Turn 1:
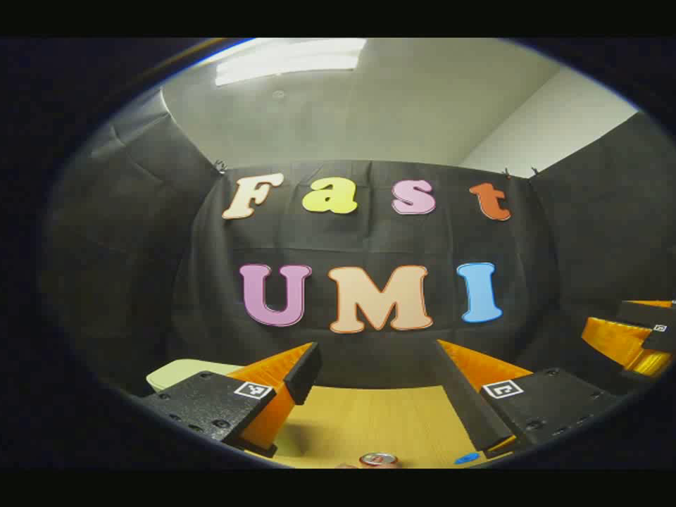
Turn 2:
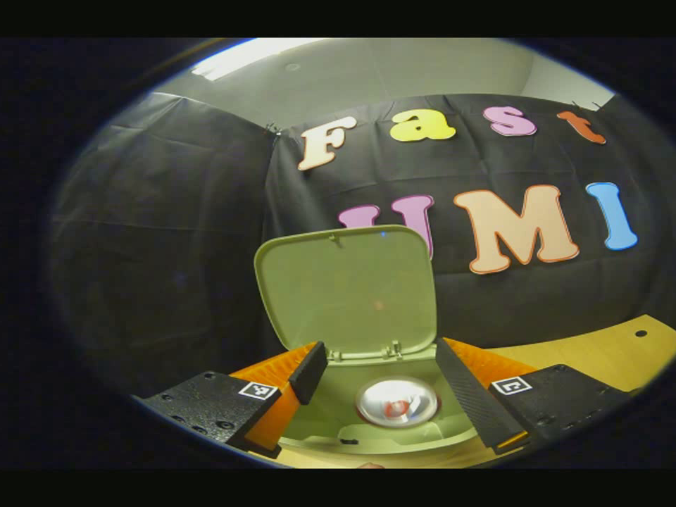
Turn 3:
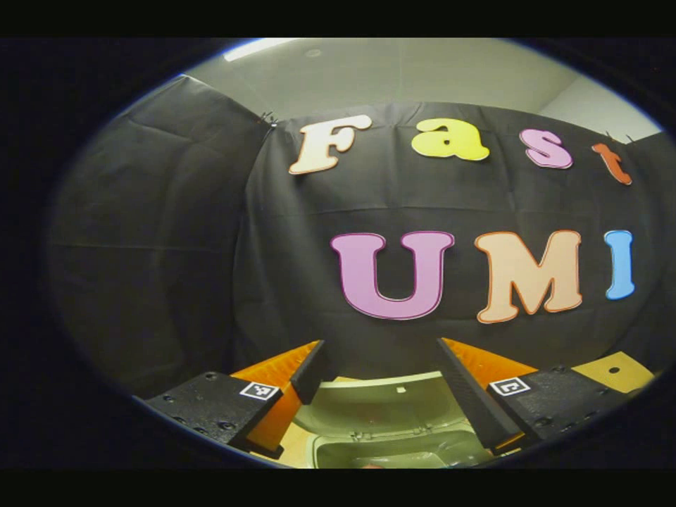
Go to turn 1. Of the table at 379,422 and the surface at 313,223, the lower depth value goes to the table at 379,422.
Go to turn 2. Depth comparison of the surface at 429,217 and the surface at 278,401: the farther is the surface at 429,217.
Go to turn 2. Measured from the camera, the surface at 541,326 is 0.431 m away.
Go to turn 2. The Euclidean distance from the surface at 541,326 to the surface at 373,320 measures 0.631 m.
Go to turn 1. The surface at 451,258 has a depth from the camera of 0.727 m.
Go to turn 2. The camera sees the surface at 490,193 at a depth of 0.494 m.
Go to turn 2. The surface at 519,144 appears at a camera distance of 0.460 m.
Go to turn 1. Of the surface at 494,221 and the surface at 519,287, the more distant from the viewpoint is the surface at 494,221.
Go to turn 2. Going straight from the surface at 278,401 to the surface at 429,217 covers 0.602 m.
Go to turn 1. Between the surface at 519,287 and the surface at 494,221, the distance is 0.326 m.
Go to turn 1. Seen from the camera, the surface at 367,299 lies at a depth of 0.715 m.
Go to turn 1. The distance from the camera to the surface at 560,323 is 0.443 m.
